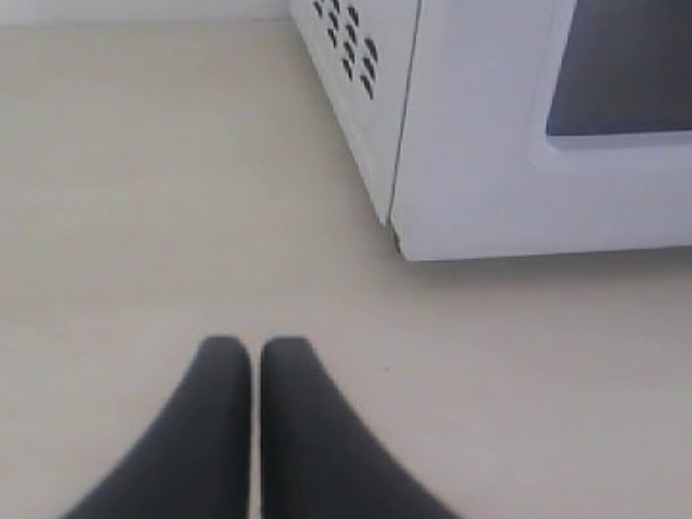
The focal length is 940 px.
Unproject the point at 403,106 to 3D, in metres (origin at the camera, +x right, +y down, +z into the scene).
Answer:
(0.025, -0.066, 0.403)

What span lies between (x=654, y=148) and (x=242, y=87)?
0.844 ft

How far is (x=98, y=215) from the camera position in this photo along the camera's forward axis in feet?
1.471

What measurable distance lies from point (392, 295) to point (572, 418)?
92mm

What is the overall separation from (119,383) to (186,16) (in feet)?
1.112

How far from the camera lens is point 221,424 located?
0.091m

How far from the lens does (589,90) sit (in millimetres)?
386

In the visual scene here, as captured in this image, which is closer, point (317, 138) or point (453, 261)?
point (453, 261)

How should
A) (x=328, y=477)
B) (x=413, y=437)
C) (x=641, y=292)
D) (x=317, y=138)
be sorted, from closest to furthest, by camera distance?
(x=328, y=477)
(x=413, y=437)
(x=641, y=292)
(x=317, y=138)

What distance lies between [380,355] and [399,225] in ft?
0.207

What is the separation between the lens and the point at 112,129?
1.687 feet

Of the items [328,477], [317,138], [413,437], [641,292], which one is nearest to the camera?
[328,477]

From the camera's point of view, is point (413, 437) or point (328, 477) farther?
point (413, 437)

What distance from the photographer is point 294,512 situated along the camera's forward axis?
0.252 feet

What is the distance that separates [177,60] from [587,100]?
29.4cm

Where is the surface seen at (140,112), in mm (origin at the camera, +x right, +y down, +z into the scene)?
(-118, -85, 532)

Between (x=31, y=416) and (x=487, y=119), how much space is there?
0.692 ft

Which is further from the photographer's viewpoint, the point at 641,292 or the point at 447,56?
the point at 641,292

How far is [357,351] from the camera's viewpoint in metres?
0.391

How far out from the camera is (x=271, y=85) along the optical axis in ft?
1.875

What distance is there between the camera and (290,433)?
9.0 centimetres

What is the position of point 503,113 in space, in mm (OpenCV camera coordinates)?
(63, -59, 382)

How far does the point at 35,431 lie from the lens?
1.116 feet
